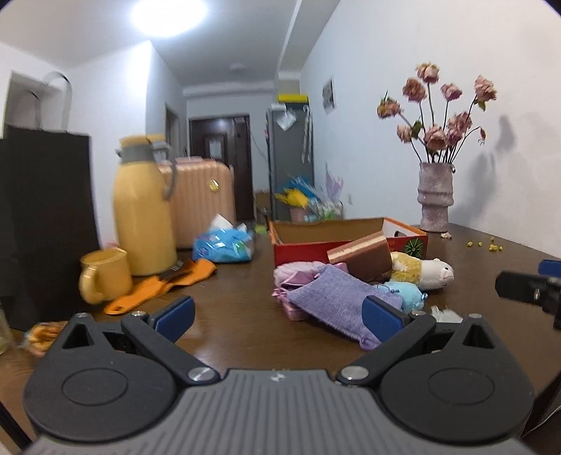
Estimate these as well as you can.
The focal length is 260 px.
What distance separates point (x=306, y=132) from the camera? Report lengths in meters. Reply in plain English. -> The distance from the camera to point (x=306, y=132) is 3.14 metres.
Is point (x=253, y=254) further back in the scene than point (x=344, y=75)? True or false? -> False
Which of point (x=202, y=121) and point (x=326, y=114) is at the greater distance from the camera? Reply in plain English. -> Of point (x=202, y=121) and point (x=326, y=114), the camera is farther from point (x=202, y=121).
